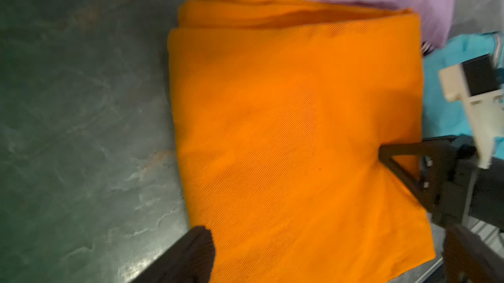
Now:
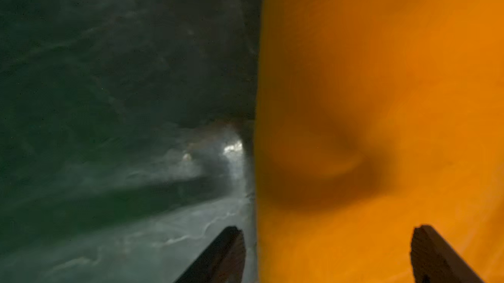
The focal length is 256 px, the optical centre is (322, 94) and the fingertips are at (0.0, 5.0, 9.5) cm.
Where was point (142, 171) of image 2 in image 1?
[118, 187]
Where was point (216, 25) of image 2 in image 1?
[153, 105]
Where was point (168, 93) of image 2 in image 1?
[131, 142]
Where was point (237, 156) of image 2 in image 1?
[172, 173]
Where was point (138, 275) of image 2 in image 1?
[116, 259]
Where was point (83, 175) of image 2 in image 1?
[87, 192]
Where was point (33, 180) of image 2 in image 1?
[62, 197]
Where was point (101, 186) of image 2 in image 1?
[96, 198]
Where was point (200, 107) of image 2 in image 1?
[148, 147]
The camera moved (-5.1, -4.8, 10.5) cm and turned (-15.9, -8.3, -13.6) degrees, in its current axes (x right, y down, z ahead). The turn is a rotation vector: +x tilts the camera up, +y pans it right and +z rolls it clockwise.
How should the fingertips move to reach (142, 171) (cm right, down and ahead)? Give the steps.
Match in image 1: (118, 187)
Lens distortion: small
With the camera's turn undone = (118, 187) rotated by (15.9, 8.3, 13.6) degrees = (172, 68)
Parallax in y = 68 - 171 = -103 px
Pixels from centre = 68 - 94 = -26 px
Depth = (focal length × move down - pixels from centre × move ahead) / parallax = (256 × (-4.8) - (-26) × 10.5) / (-103) = (-1228.8 - (-273)) / (-103) = -955.8 / (-103) = 9.3 cm
Right of the camera ≈ -6.6 cm
Down from the camera ≈ 2.6 cm
Offset = (right, down, depth) - fingertips = (-6.6, 2.6, 9.3) - (0.0, 5.0, 9.5) = (-6.6, -2.4, -0.2) cm
Between the fingers? no
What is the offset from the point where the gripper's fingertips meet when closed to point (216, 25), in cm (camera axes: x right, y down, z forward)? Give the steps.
Match in image 1: (153, 105)
Lens distortion: small, but non-square pixels can throw off triangulation
Depth ≈ 8.5 cm
Right of the camera ≈ -3.5 cm
Down from the camera ≈ -2.1 cm
Offset = (right, down, depth) - fingertips = (-3.5, -2.1, 8.5) - (0.0, 5.0, 9.5) = (-3.5, -7.1, -1.0) cm
Between the fingers? no
